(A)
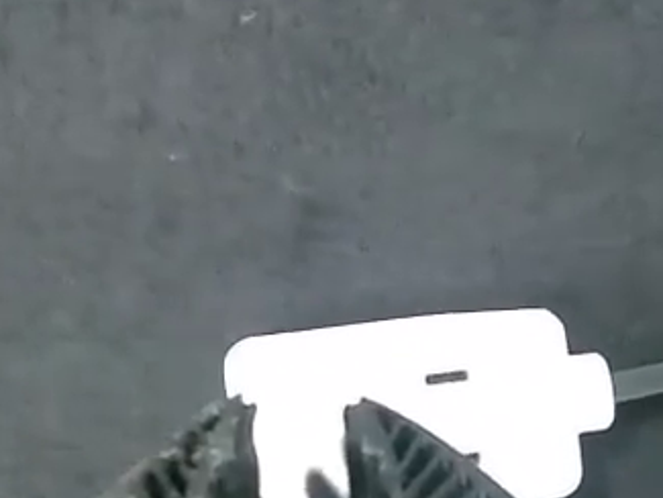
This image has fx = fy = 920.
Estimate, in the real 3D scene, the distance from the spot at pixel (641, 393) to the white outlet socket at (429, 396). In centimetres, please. 3.3cm
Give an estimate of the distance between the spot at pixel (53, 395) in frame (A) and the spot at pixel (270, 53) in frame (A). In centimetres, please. 6.1cm
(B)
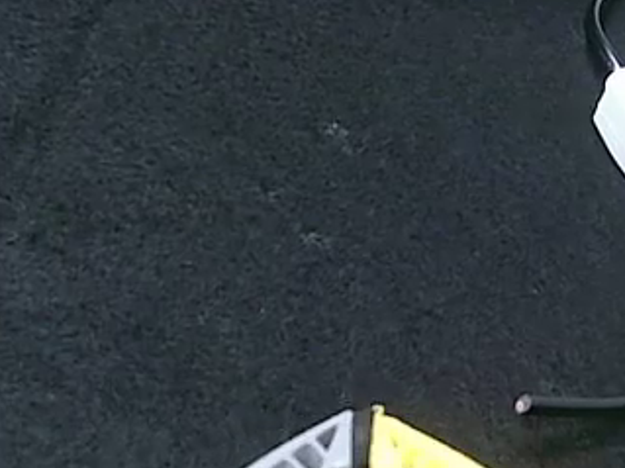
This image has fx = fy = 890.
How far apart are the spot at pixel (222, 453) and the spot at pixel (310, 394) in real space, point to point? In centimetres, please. 2.2cm
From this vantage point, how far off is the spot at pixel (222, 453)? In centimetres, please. 16.7cm
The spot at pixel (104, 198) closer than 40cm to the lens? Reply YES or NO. YES
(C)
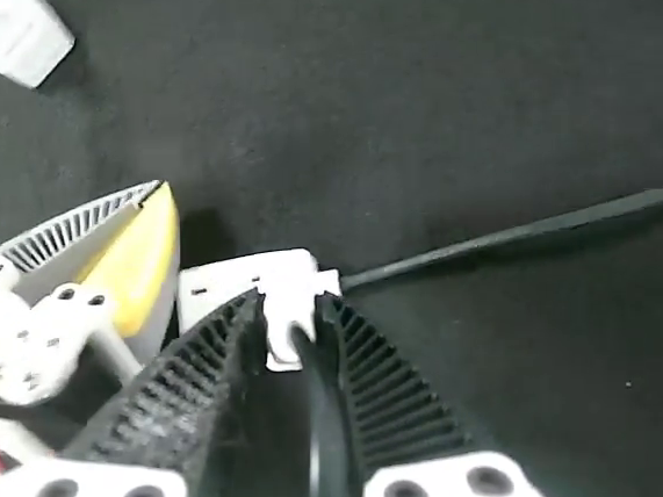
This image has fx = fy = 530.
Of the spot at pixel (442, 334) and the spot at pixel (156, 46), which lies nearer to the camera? the spot at pixel (442, 334)
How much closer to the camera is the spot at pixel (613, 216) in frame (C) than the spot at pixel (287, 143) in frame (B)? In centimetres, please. 6.0cm
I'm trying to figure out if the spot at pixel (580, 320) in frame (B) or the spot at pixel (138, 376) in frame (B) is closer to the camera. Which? the spot at pixel (138, 376) in frame (B)
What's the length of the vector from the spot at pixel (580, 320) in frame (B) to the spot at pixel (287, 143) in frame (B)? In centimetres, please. 8.5cm
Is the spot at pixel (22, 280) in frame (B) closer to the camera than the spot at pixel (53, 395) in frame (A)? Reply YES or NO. NO
